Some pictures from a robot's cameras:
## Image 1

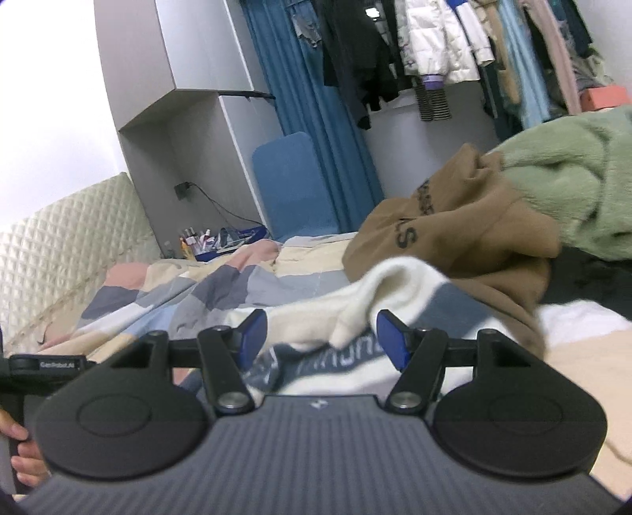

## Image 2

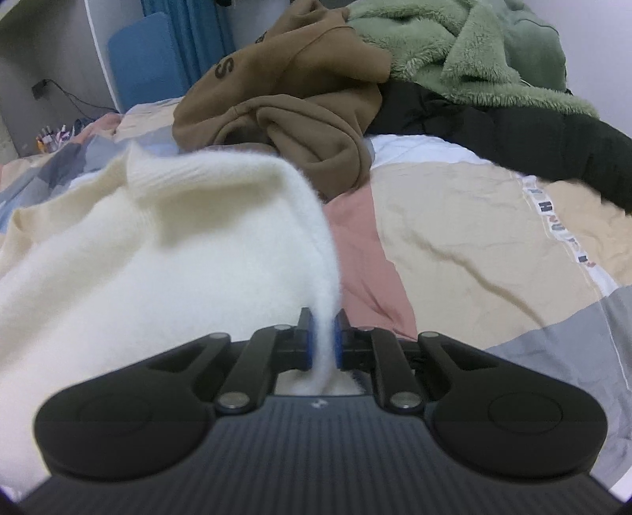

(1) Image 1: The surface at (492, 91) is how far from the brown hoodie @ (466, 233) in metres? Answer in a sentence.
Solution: A straight line from the brown hoodie @ (466, 233) to the surface at (492, 91) would be 1.291 m long.
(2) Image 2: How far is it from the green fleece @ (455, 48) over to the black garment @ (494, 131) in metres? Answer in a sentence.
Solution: In the real scene, the green fleece @ (455, 48) and the black garment @ (494, 131) are separated by 0.173 m, point to point.
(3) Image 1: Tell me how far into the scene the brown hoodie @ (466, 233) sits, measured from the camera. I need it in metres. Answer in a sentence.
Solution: The estimated depth of the brown hoodie @ (466, 233) from the camera is 0.401 m.
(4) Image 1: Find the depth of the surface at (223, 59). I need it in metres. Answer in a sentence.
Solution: The estimated depth of the surface at (223, 59) from the camera is 1.492 m.
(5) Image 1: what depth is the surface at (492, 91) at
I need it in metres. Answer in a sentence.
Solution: The surface at (492, 91) lies at roughly 1.178 m from the camera.
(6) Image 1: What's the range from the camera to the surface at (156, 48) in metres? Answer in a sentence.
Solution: By my estimate, the surface at (156, 48) is 1.028 m from the camera.
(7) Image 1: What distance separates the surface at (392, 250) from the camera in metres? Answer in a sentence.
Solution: The image puts the surface at (392, 250) at a depth of 0.500 m.
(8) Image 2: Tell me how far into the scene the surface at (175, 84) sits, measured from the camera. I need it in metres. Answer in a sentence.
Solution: The surface at (175, 84) sits 1.179 m from the camera.
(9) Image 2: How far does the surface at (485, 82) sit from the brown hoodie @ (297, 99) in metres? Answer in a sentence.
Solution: As the crow flies, the brown hoodie @ (297, 99) to the surface at (485, 82) is 0.299 m.
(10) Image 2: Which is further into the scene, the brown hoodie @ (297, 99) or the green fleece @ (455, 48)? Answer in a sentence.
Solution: Ranking the brown hoodie @ (297, 99) and the green fleece @ (455, 48) by depth, the farther comes out as the green fleece.
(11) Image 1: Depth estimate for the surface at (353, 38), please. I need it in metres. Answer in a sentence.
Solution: Measured from the camera, the surface at (353, 38) is 1.072 m away.
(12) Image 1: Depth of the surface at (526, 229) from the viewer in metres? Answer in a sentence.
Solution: The distance between the lens and the surface at (526, 229) is 0.356 m.
